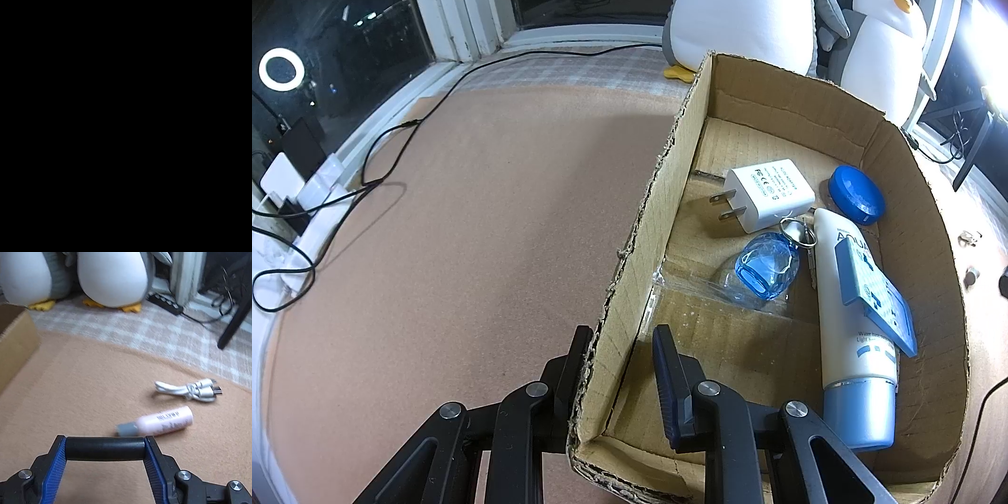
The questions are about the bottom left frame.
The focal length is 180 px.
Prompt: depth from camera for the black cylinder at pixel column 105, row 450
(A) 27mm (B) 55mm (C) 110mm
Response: (C) 110mm

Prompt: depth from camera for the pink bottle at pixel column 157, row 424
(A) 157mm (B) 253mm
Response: (A) 157mm

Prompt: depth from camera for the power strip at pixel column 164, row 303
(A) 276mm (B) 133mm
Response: (A) 276mm

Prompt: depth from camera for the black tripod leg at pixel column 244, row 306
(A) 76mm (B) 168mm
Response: (B) 168mm

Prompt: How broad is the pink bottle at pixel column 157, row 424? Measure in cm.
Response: 2.1cm

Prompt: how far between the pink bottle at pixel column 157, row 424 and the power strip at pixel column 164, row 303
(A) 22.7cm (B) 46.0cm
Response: (A) 22.7cm

